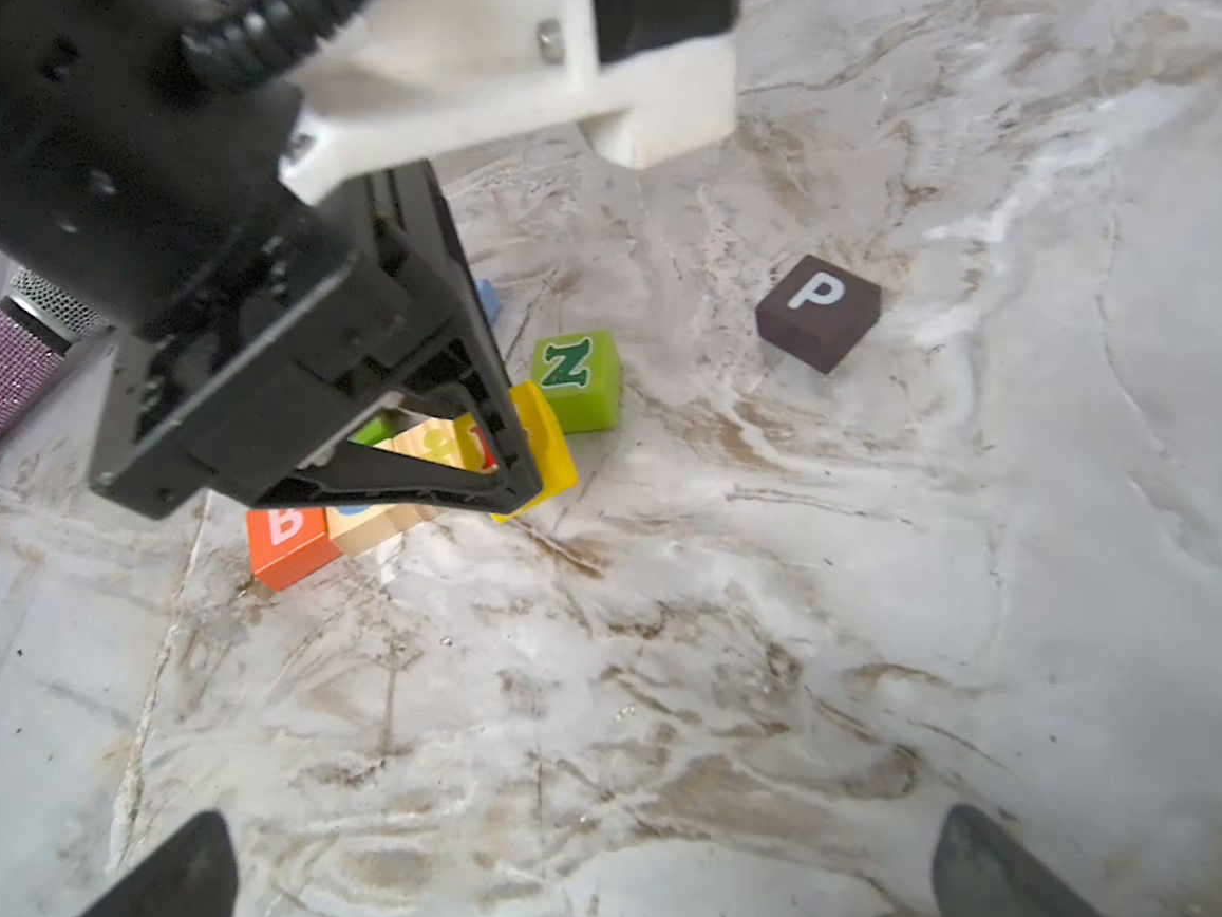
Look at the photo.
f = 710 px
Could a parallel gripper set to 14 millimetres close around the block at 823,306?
no
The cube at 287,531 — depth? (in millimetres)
It's about 253 millimetres away.
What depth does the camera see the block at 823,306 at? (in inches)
I'd estimate 9.3 inches.
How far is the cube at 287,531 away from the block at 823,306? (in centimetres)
Around 19.9 centimetres, point to point.
